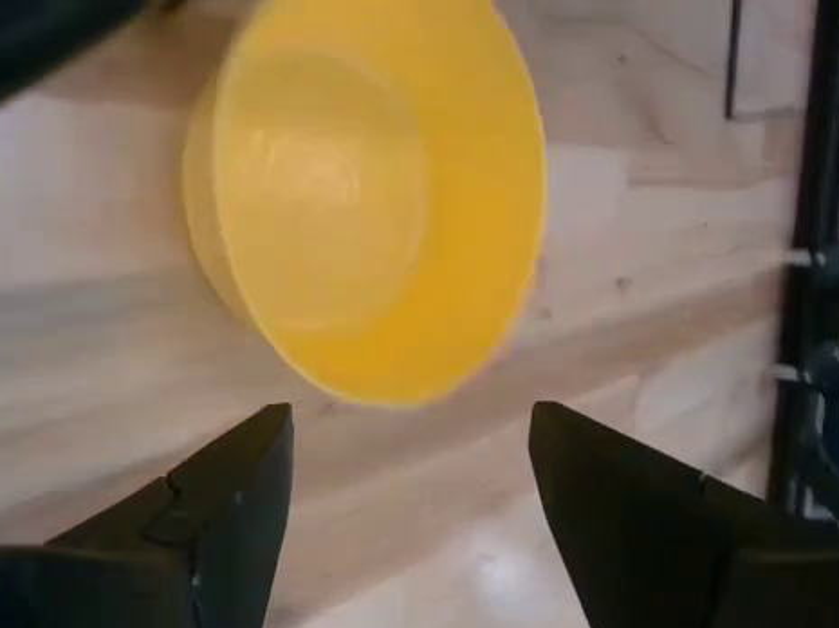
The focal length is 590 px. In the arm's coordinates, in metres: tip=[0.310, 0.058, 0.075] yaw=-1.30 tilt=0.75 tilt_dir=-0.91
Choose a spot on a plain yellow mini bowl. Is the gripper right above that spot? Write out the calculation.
Plain yellow mini bowl: pixel (361, 190)
Spot straight below the gripper: (209, 375)
Error right in the picture ≈ 0.051 m
Error up in the picture ≈ 0.058 m
Picture right, in the arm's axes = (cos(yaw), sin(yaw)) = (cos(-1.30), sin(-1.30)) = (0.267, -0.964)
Picture up, in the arm's axes = (-sin(yaw), cos(yaw)) = (0.964, 0.267)
Move = error right * picture right + error up * picture up = 0.051 * (0.267, -0.964) + 0.058 * (0.964, 0.267) = (0.070, -0.034) m
New position = tip + move = (0.310, 0.058) + (0.070, -0.034) = (0.380, 0.024) m
Distance to move = sqrt(0.070^2 + (-0.034)^2) = 0.078 m
Lined up (within 0.02 m)? 0.078 >= 0.02, so no
